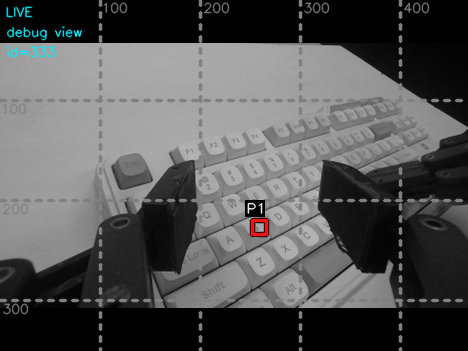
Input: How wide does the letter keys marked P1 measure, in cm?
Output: 1.7 cm
